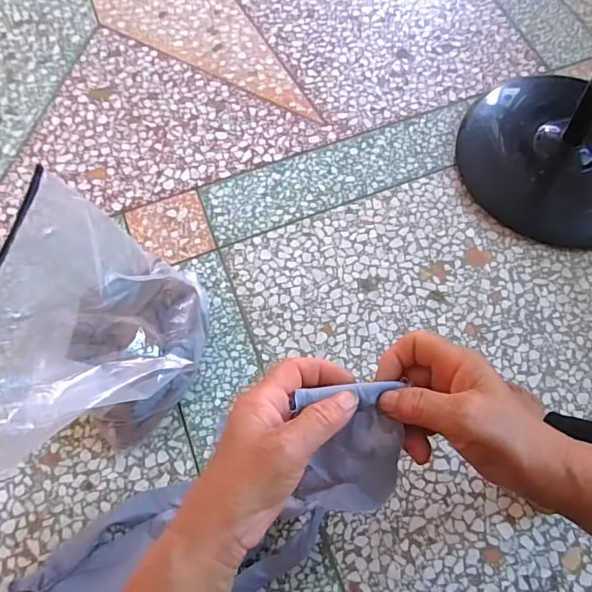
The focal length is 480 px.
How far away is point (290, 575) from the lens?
2.224 ft

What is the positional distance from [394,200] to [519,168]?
0.809 feet

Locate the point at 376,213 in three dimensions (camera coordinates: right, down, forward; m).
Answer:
(0.163, -0.157, 0.939)

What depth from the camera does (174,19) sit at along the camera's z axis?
1.23 m

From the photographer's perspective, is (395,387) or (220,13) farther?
(220,13)

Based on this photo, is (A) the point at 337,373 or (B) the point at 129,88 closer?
(A) the point at 337,373

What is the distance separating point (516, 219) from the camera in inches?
35.00

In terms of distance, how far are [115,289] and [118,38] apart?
2.586 ft

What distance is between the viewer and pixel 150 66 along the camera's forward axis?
1.17 m

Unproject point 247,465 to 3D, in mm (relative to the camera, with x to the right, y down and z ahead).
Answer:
(-24, 91, 255)

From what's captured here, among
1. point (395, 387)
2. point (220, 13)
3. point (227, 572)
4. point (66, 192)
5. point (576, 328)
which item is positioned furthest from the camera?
point (220, 13)

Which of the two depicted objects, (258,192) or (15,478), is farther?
(258,192)

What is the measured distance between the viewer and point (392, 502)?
0.70m

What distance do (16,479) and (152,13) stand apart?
105.0 cm

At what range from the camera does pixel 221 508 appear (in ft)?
0.82

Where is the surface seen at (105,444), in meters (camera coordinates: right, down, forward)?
(-0.298, 0.242, 0.800)

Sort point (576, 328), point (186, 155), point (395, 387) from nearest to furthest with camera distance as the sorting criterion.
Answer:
1. point (395, 387)
2. point (576, 328)
3. point (186, 155)

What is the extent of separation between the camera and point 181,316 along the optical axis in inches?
30.48

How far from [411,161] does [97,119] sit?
2.182ft

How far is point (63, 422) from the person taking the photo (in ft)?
1.98

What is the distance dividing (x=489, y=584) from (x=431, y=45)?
109.1 centimetres

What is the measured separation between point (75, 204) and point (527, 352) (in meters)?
0.70

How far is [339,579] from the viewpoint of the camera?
668mm
